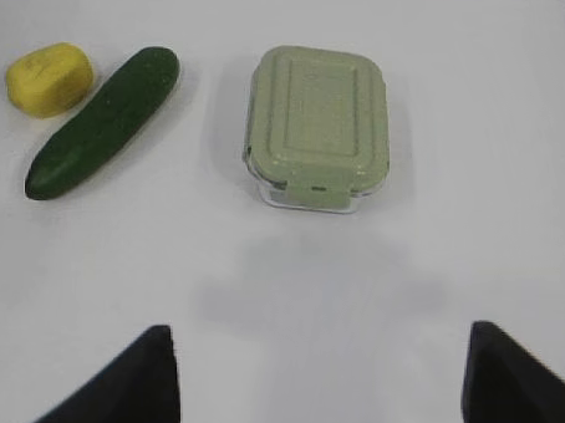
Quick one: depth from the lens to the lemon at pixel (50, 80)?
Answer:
It's 0.472m away.
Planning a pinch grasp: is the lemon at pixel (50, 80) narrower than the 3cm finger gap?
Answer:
no
